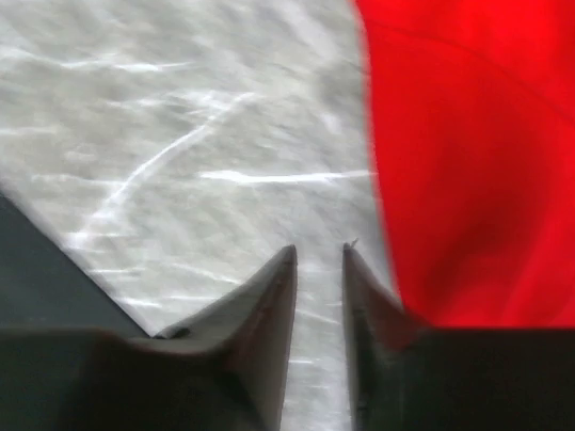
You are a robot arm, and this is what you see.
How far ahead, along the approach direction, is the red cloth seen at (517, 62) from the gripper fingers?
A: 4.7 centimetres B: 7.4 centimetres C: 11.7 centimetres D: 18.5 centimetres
A

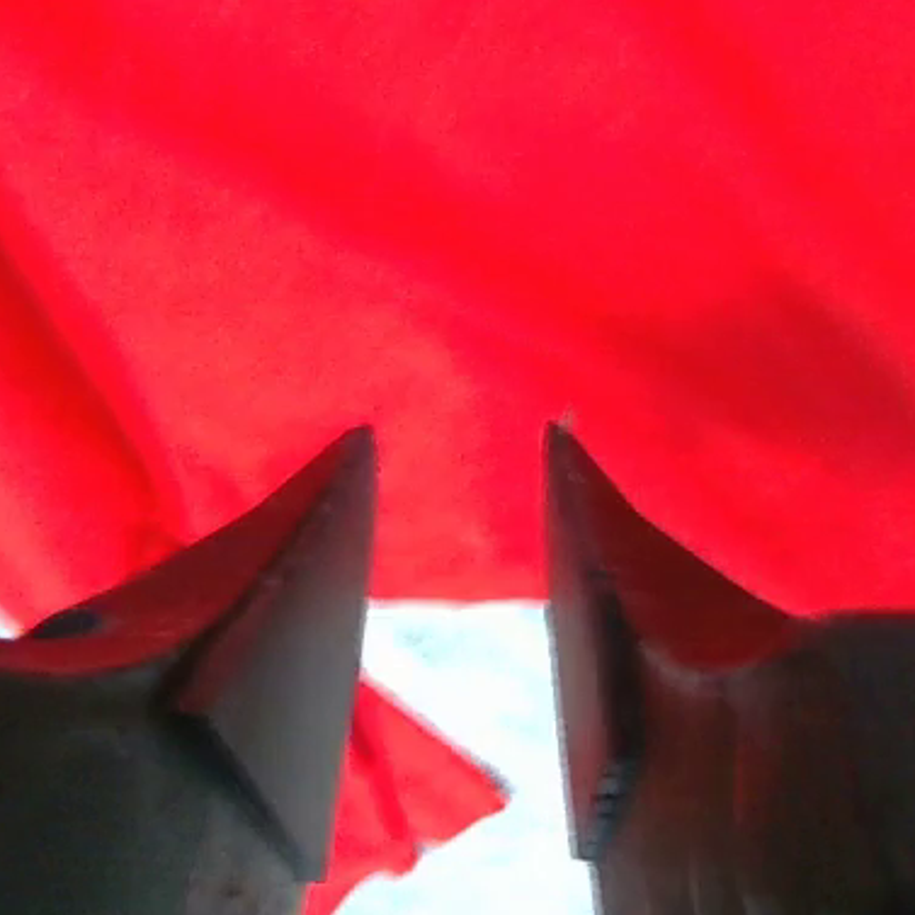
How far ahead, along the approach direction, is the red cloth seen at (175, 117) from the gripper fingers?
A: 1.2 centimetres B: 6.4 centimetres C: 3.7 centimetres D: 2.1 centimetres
B

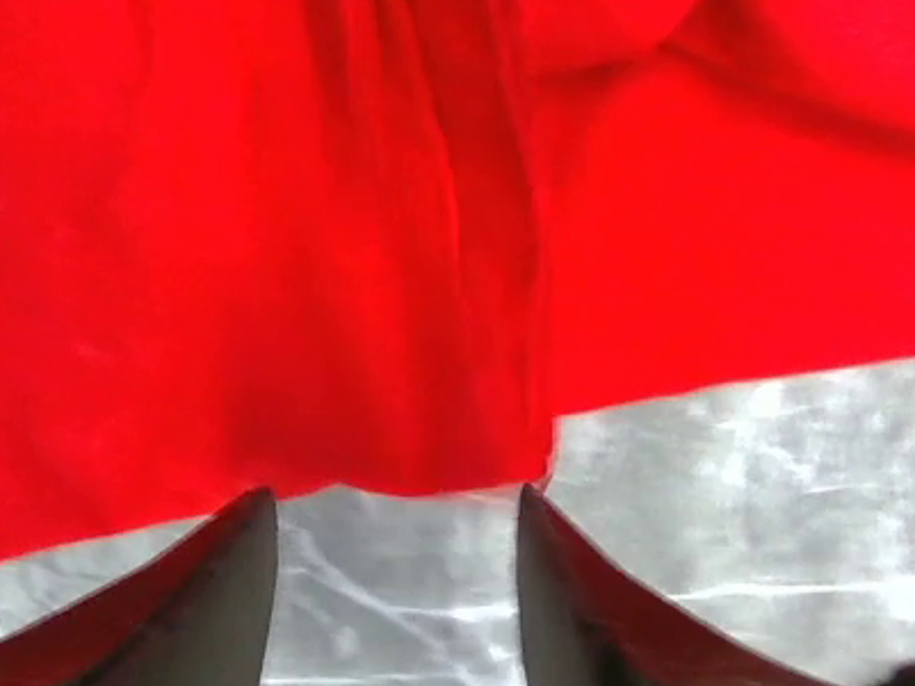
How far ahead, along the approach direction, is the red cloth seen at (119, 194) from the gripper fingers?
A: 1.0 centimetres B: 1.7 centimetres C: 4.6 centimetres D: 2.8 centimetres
C

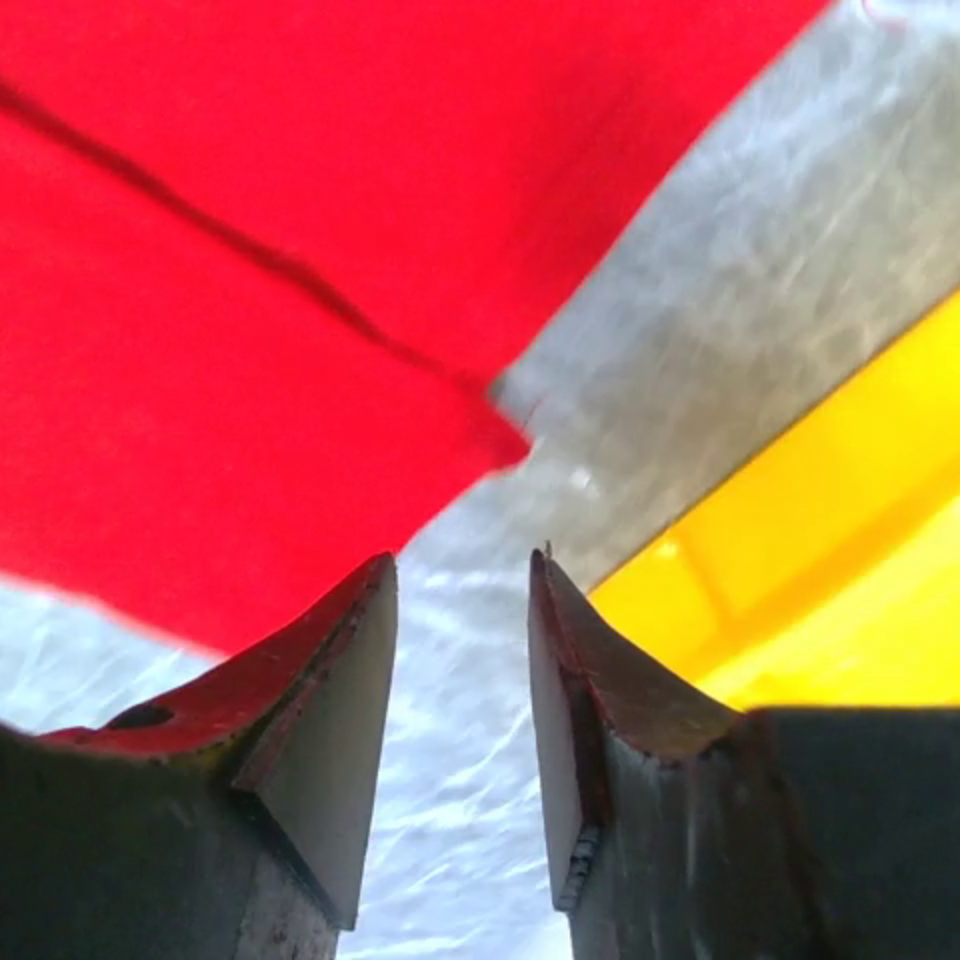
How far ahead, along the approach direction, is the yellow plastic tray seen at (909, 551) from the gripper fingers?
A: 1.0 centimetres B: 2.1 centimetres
B

